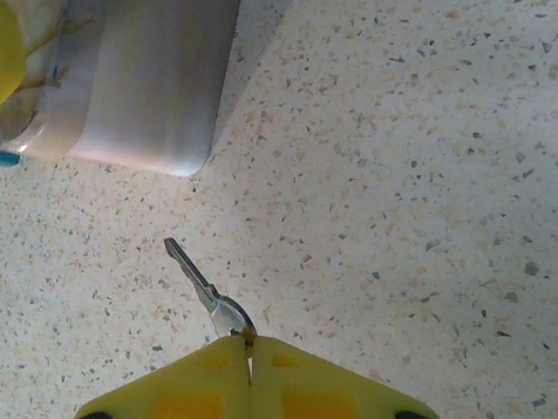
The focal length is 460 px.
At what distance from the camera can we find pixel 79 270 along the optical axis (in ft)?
0.742

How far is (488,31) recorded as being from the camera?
152mm

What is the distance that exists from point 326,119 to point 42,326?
183 millimetres

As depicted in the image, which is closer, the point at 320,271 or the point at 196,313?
the point at 320,271

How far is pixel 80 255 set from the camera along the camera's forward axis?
22.6 cm

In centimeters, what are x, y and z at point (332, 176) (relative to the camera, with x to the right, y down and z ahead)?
(1.9, -1.2, 17.2)

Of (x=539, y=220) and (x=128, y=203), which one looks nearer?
(x=539, y=220)

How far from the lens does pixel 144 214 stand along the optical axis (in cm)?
21.0

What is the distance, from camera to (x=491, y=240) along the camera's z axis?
0.149 meters

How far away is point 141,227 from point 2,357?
0.408 ft

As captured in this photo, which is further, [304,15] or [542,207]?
[304,15]

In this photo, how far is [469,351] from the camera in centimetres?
15.0

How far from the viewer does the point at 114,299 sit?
215mm

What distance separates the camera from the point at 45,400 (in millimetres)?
232

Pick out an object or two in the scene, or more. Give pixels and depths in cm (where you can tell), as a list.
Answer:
- speckled table (454, 140): 15.5 cm
- key (205, 285)

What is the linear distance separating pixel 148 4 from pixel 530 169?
0.131 meters

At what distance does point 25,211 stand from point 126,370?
10.9 cm

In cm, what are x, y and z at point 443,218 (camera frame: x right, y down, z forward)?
(5.4, 0.3, 15.5)
